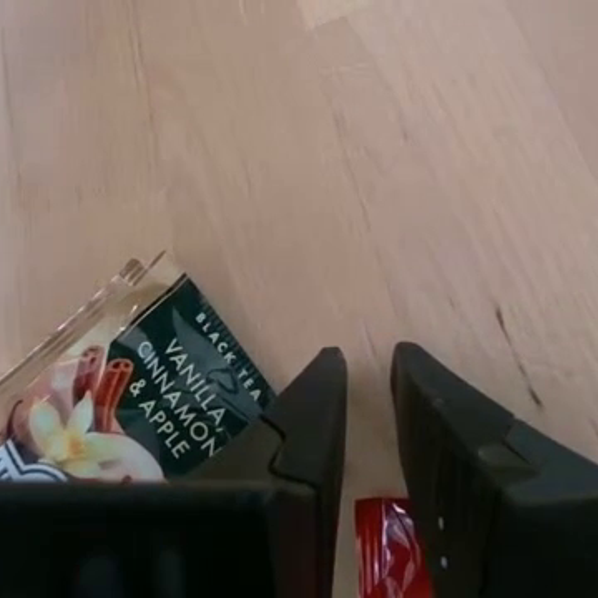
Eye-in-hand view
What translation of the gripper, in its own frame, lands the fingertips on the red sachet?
0.001 meters right / 0.014 meters down / 0.027 meters back
